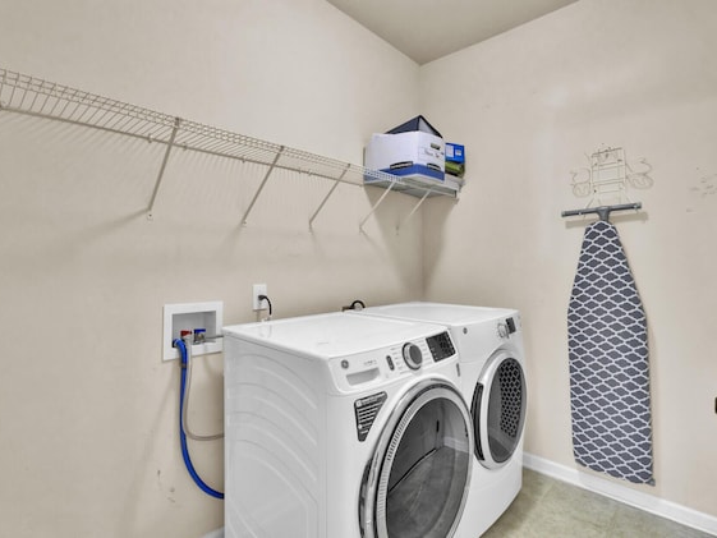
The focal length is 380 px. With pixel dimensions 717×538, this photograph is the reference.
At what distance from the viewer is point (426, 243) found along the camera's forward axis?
2.77 metres

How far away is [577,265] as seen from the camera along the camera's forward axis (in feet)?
6.94

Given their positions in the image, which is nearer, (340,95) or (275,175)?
(275,175)

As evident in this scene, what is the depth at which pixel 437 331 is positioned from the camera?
1456 mm

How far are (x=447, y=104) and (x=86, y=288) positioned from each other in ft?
7.90

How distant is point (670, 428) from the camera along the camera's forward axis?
1.86m

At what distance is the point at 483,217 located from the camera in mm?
2481

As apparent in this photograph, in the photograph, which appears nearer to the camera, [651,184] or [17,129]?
[17,129]

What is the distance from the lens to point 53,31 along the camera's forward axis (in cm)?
121

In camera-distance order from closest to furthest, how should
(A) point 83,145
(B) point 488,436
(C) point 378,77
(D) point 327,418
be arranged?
(D) point 327,418, (A) point 83,145, (B) point 488,436, (C) point 378,77

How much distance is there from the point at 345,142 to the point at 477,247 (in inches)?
42.9

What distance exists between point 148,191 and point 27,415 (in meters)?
0.84

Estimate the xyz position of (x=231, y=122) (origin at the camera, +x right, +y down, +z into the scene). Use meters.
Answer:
(-0.56, -0.65, 1.66)

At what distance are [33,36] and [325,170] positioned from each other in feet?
4.14

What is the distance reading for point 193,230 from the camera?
1542 mm

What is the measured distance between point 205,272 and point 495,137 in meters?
1.94

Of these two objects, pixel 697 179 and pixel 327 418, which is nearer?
pixel 327 418

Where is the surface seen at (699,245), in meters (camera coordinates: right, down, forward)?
(1.57, -0.11, 1.78)

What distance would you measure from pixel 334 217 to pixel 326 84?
28.7 inches

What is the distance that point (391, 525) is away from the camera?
3.95 feet

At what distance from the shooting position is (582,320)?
2.07 m

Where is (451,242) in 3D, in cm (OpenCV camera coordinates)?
(64, -19, 263)

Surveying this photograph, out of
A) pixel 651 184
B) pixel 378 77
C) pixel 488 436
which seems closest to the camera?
pixel 488 436
